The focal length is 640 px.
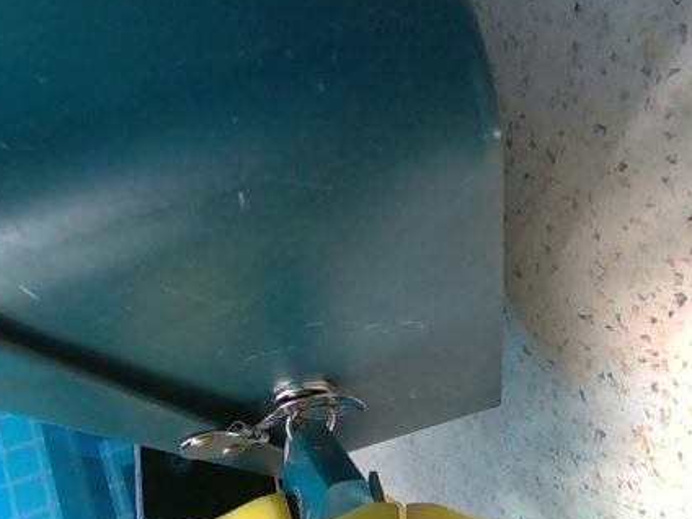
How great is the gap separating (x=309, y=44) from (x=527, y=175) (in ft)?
0.403

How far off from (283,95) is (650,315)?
4.29 inches

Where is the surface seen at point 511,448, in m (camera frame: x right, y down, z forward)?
(0.062, 0.071, 0.233)

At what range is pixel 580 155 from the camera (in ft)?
0.503

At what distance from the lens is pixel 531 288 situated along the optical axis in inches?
7.53

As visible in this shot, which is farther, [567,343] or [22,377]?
[567,343]

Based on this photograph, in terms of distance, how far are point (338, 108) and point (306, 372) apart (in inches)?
2.73

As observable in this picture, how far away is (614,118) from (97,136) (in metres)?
0.111

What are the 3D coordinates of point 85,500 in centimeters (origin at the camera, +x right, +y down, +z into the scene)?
(-28.8, 26.8, 71.4)

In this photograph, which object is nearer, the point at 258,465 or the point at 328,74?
the point at 328,74

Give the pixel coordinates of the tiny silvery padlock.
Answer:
(301,399)

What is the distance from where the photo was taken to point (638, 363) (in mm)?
149

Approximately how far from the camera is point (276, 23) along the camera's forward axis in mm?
68

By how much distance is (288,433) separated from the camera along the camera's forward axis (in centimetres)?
14.4

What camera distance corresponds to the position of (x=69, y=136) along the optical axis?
69 mm

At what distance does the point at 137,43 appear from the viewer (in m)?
0.068

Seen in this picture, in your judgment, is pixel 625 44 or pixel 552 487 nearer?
pixel 625 44

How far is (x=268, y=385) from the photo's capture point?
128 millimetres
